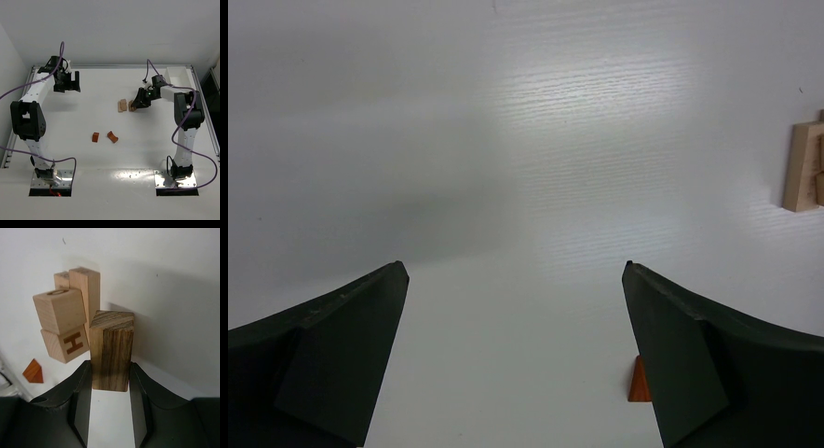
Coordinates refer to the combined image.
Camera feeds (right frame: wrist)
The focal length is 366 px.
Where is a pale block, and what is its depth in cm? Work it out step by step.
Location: (805, 167)
Endpoints: (799, 211), (808, 124)
Size in the image = √((808 - 799)² + (211 - 124)²) = 87 px
Actual size ≈ 7.5 cm
Depth = focal length · actual size / size in the image = 366 · 7.5 / 87 = 31.6 cm
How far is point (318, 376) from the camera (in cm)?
8.7
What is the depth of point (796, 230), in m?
0.34
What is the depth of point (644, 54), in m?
0.26
